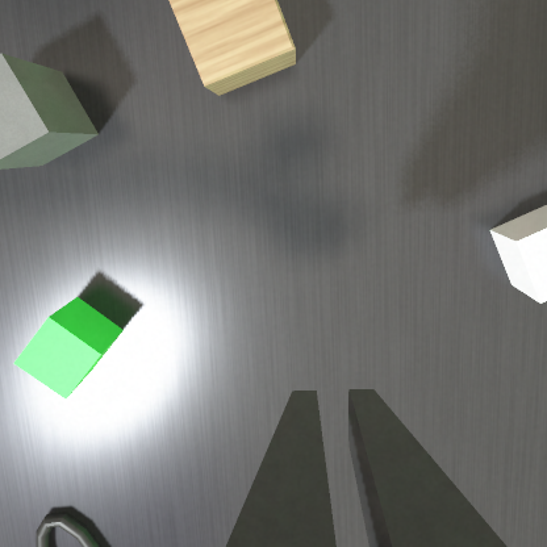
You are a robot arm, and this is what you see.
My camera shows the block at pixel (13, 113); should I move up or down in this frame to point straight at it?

Up.

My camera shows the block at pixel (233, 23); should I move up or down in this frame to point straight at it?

Up.

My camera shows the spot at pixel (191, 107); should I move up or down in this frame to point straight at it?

Up.

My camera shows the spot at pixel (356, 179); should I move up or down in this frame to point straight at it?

Up.

